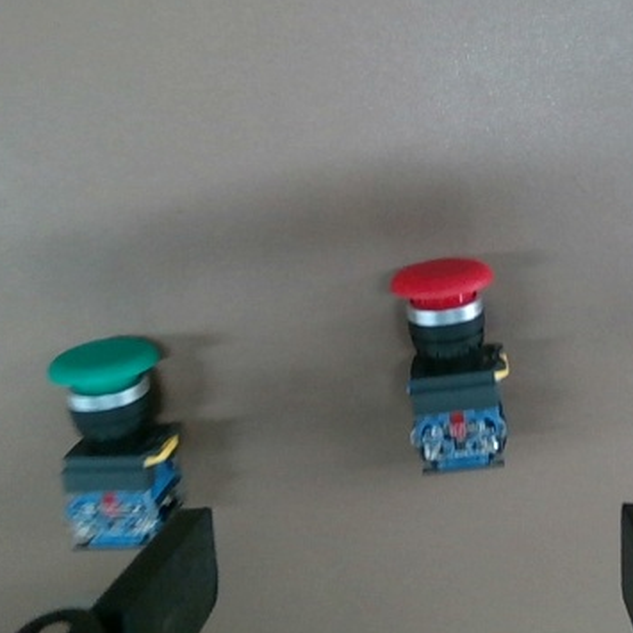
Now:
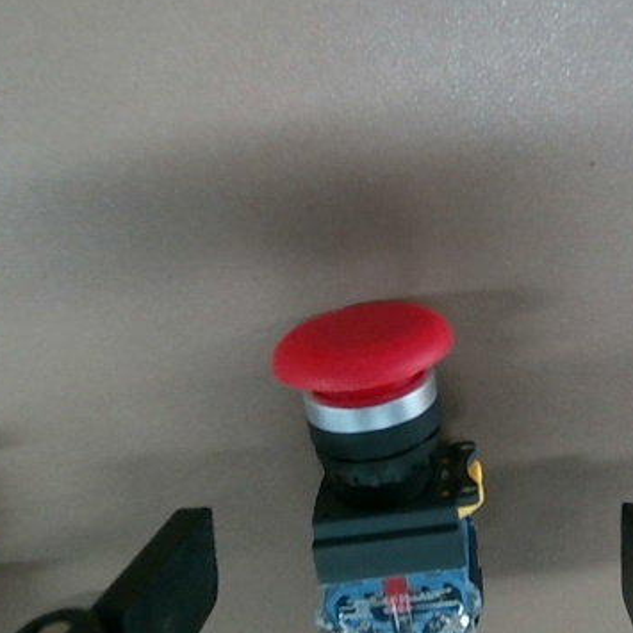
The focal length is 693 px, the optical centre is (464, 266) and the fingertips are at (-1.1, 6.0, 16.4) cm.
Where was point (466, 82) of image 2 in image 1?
[501, 129]
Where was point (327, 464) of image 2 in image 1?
[417, 345]
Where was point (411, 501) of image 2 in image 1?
[466, 368]
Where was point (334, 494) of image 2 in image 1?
[421, 362]
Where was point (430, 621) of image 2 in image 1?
[476, 441]
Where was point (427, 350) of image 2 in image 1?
[478, 279]
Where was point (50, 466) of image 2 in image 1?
[242, 356]
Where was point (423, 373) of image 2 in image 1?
[475, 293]
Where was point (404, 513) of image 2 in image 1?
[462, 374]
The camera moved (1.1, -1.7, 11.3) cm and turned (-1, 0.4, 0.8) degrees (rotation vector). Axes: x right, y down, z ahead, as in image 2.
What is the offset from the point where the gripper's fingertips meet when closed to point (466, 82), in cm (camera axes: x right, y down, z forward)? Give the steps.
Match in image 1: (501, 129)
Lens distortion: small
With the camera's turn undone = (501, 129) rotated by (1, -0.4, -0.8) degrees = (494, 116)
Parallax in y = 116 - 82 = 34 px
Pixels from centre = 116 - 266 = -150 px
Depth = (focal length * move down - pixels from centre * move ahead) / parallax = (693 * (-1.7) - (-150) * 11.3) / 34 = (-1178.1 - (-1695)) / 34 = 516.9 / 34 = 15.2 cm
Right of the camera = (x - centre x) * depth / focal length = (466 - 464) * 15.2 / 693 = 0.0 cm
Down from the camera = (y - centre y) * depth / focal length = (82 - 266) * 15.2 / 693 = -4.0 cm
From the fingertips = (right, down, depth) - fingertips = (0.0, -4.0, 15.2) - (-1.1, 6.0, 16.4) = (1.1, -10.0, -1.2) cm
Between the fingers? no
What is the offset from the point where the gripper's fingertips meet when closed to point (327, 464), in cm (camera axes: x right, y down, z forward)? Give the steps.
Match in image 1: (417, 345)
Lens distortion: small
With the camera's turn undone = (417, 345) rotated by (1, -0.4, -0.8) degrees = (413, 333)
Parallax in y = 333 - 464 = -131 px
Pixels from centre = 333 - 266 = 67 px
Depth = (focal length * move down - pixels from centre * move ahead) / parallax = (693 * (-1.7) - 67 * 11.3) / (-131) = (-1178.1 - 757.1) / (-131) = -1935.2 / (-131) = 14.8 cm
Right of the camera = (x - centre x) * depth / focal length = (327 - 464) * 14.8 / 693 = -2.9 cm
Down from the camera = (y - centre y) * depth / focal length = (464 - 266) * 14.8 / 693 = 4.2 cm
From the fingertips = (right, down, depth) - fingertips = (-2.9, 4.2, 14.8) - (-1.1, 6.0, 16.4) = (-1.8, -1.8, -1.6) cm
Between the fingers? no
